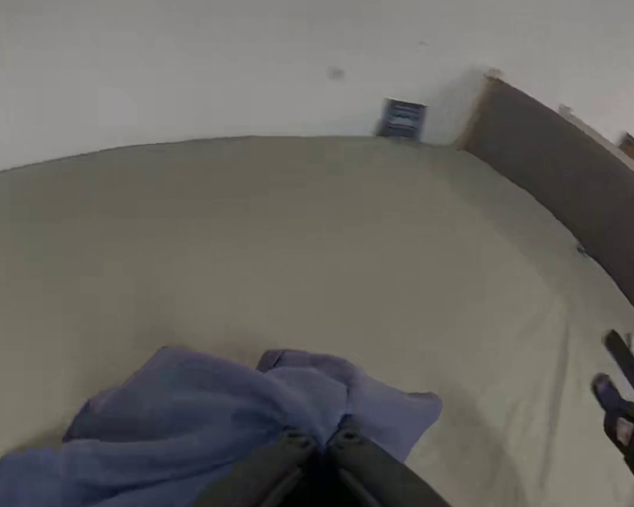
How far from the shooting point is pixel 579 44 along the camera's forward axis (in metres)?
1.16

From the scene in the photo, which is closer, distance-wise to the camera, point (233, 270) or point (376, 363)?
point (376, 363)

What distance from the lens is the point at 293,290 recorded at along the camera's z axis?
18.79 inches

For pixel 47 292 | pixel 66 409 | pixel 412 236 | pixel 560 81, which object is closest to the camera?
pixel 66 409

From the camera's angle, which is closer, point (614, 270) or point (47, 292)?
point (47, 292)

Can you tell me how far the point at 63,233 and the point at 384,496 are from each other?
605mm

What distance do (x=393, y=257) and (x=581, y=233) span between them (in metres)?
0.66

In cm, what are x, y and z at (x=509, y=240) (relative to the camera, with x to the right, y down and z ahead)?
(45.9, -3.6, 71.3)

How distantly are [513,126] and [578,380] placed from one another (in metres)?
0.82

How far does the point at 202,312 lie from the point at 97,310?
5.72 inches

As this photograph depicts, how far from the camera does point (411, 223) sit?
67.5 centimetres

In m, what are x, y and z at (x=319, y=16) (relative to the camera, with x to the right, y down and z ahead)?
(0.003, -0.638, 0.755)

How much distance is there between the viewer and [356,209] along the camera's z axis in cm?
67.2

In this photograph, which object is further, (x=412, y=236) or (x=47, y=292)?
(x=412, y=236)

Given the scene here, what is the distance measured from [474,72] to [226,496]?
4.682ft

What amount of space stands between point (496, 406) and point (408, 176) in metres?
0.61

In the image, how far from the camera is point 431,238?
654 mm

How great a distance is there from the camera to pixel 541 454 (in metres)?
0.35

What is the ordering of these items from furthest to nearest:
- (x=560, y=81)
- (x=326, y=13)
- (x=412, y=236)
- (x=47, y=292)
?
(x=560, y=81) > (x=326, y=13) > (x=412, y=236) > (x=47, y=292)

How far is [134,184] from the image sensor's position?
1.958 feet

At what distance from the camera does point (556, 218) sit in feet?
2.75

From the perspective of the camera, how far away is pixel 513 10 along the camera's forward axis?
92.9cm

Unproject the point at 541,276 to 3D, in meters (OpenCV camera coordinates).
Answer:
(0.506, 0.044, 0.643)
